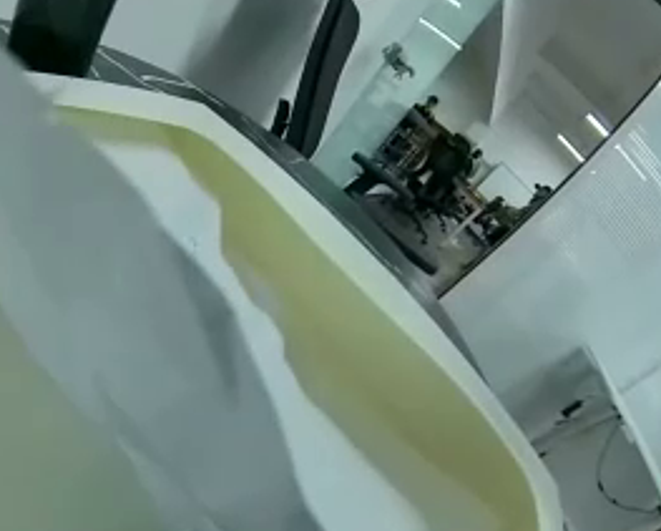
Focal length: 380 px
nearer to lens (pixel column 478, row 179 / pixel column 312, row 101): pixel column 312, row 101
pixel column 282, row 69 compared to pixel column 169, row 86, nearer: pixel column 169, row 86
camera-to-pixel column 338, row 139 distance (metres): 1.78
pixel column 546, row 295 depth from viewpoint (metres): 2.54
